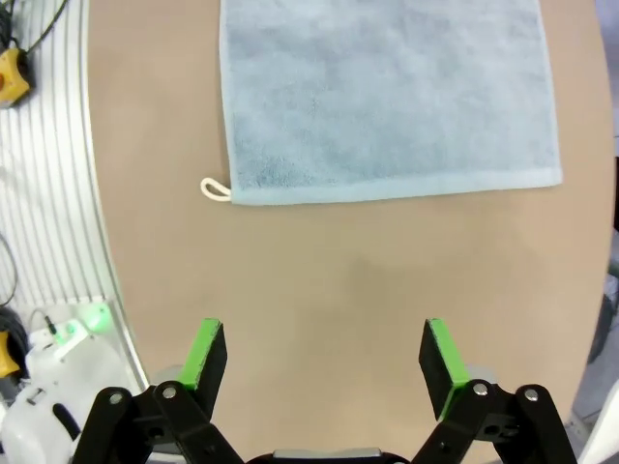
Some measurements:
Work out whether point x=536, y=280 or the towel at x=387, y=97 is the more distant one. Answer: point x=536, y=280
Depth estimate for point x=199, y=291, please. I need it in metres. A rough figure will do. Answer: 0.34
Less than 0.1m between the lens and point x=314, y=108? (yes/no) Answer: No
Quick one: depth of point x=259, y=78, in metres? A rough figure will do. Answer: 0.29
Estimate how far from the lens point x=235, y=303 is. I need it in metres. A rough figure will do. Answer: 0.34
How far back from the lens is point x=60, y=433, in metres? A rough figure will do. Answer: 0.32
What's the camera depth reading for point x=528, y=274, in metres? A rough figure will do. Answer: 0.34
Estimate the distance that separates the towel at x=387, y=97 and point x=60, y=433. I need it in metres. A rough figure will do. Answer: 0.55
